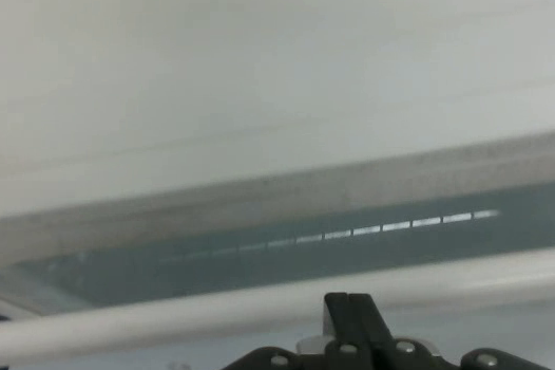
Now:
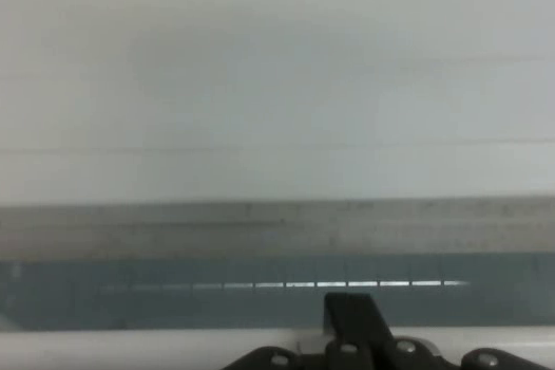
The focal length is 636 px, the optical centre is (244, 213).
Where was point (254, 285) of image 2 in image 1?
[295, 241]
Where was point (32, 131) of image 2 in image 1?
[77, 141]
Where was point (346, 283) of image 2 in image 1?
[381, 228]
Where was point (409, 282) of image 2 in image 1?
[441, 219]
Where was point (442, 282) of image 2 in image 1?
[472, 215]
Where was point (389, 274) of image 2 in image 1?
[421, 214]
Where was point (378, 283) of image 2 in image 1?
[411, 224]
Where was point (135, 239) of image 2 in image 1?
[176, 220]
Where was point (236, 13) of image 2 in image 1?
[236, 9]
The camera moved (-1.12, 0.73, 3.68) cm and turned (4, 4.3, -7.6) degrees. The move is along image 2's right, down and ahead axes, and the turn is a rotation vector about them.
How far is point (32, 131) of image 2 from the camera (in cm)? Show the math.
In image 1: (77, 141)
Lens distortion: small
With the camera's turn undone = (77, 141) rotated by (-4, -4.3, 7.6) degrees = (35, 160)
Disparity in y = 160 − 131 = 29 px
Pixels from centre = 160 − 213 = -53 px
Depth = (focal length × move down − pixels from centre × move ahead) ÷ disparity = (636 × 0.73 − (-53) × 3.68) ÷ 29 = (464.28 − (-195.04)) ÷ 29 = 659.32 ÷ 29 = 22.7 cm
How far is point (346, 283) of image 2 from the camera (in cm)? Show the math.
In image 1: (381, 228)
Lens distortion: small
With the camera's turn undone = (381, 228) rotated by (-4, -4.3, 7.6) degrees = (326, 287)
Disparity in x = 326 − 346 = -20 px
Pixels from centre = 326 − 244 = 82 px
Depth = (focal length × move right − pixels from centre × move ahead) ÷ disparity = (636 × (-1.12) − 82 × 3.68) ÷ (-20) = (-712.32 − 301.76) ÷ (-20) = -1014.08 ÷ (-20) = 50.7 cm
